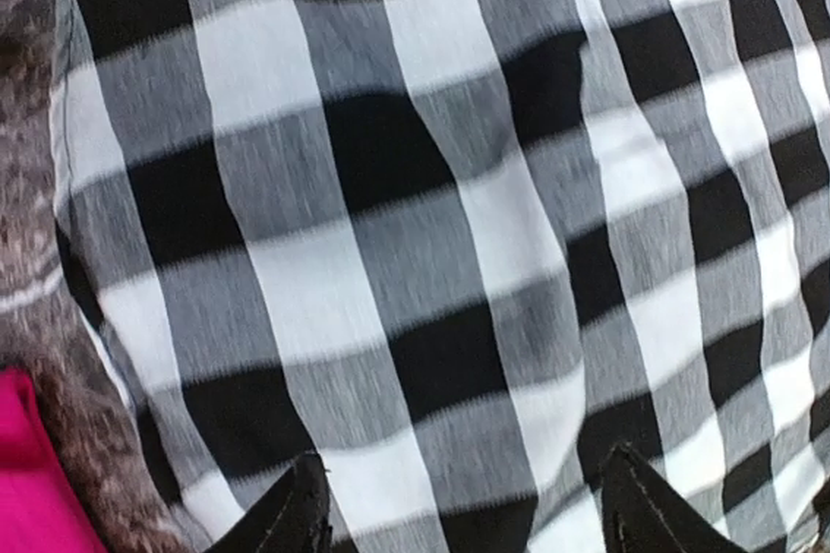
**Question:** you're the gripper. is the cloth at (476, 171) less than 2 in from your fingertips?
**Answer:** no

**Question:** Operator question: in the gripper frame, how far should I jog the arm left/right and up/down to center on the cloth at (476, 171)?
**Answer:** 0.2 in right, 1.0 in up

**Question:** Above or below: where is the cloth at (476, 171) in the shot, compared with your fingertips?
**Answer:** above

